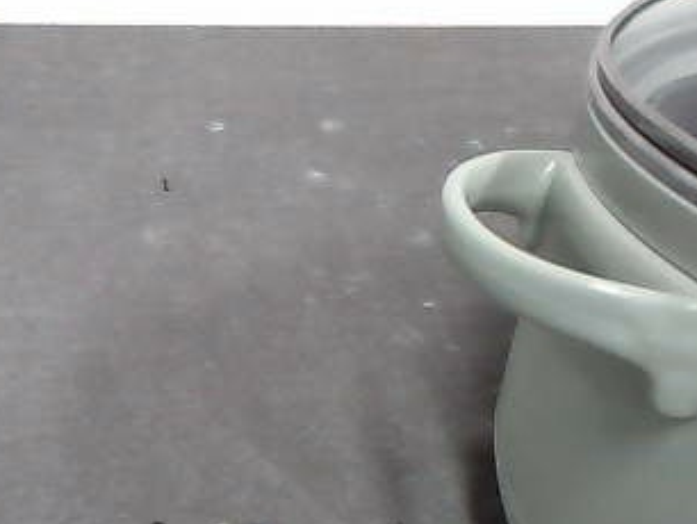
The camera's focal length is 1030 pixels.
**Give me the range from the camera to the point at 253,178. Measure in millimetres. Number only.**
521

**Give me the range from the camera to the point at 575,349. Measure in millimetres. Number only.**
235

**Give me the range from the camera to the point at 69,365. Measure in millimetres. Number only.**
366

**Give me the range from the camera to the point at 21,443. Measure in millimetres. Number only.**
325

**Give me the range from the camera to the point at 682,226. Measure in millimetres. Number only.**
203

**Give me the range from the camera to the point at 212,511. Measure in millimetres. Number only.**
305

